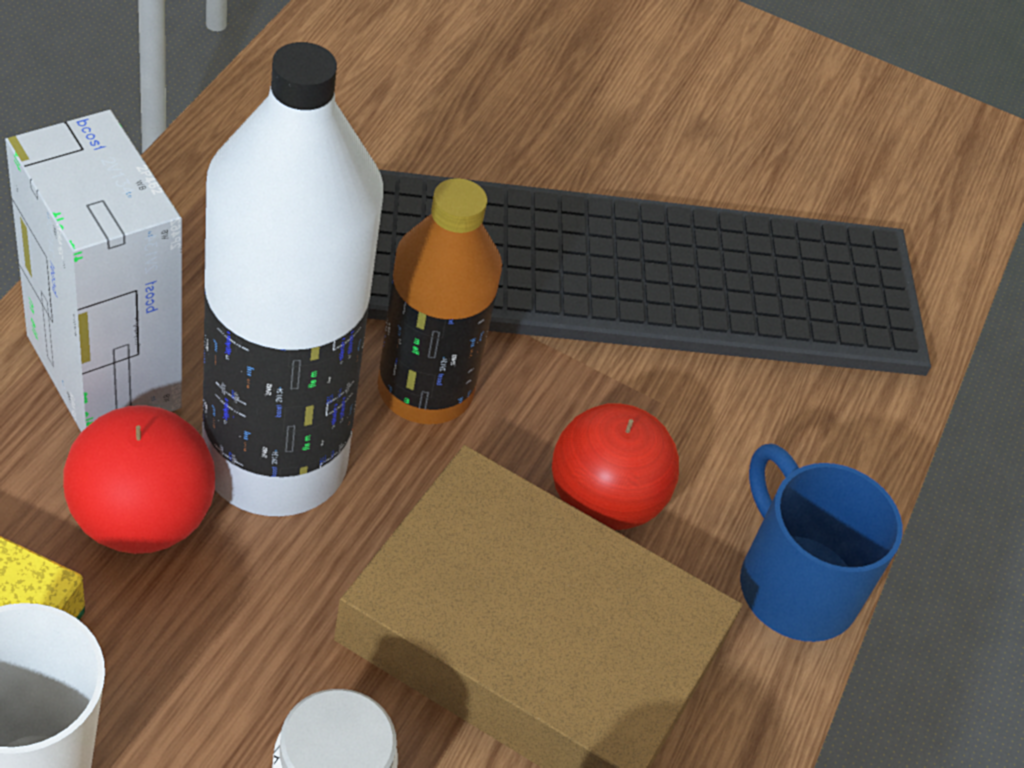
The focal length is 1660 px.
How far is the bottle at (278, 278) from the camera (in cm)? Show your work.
Actual span: about 8.5 cm
Edges: (205, 277), (371, 280)
Span in the image = sqrt((371 - 205)^2 + (280 - 277)^2) = 166 px
Depth = focal length * actual span / span in the image = 1660 * 8.5 / 166 = 85.0 cm
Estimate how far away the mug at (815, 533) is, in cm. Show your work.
Actual span: about 10.6 cm
Edges: (784, 635), (837, 464)
Span in the image = sqrt((837 - 784)^2 + (635 - 464)^2) = 179 px
Depth = focal length * actual span / span in the image = 1660 * 10.6 / 179 = 98.3 cm
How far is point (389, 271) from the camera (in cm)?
109.8
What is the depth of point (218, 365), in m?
0.899
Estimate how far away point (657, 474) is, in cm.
97.2
